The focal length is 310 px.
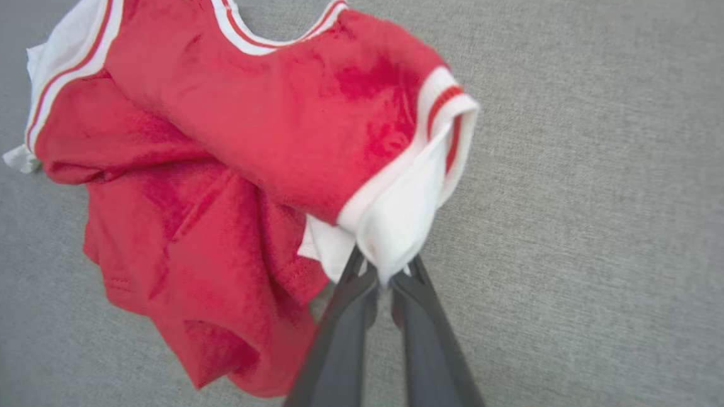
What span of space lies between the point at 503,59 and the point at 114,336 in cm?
28.1

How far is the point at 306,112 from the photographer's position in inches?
4.77

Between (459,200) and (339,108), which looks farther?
(459,200)

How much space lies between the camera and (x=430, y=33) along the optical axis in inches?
7.53

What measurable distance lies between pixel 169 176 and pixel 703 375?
280 mm

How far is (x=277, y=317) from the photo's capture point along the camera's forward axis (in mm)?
132

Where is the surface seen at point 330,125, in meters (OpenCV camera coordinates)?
(-0.012, -0.029, 0.115)

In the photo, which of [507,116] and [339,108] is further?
[507,116]

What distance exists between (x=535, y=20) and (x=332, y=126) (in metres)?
0.159

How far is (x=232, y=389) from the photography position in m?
0.157

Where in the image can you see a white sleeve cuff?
[405, 228]

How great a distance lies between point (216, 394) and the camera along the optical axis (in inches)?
6.25

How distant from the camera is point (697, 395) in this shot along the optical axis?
0.380 feet

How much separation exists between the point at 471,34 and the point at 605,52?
0.076 metres

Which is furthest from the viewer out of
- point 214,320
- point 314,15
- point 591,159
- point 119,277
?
point 314,15

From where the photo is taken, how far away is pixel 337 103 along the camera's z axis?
0.119 meters

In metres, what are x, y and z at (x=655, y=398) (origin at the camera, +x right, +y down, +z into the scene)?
(0.125, 0.083, 0.119)

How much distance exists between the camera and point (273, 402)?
151 mm
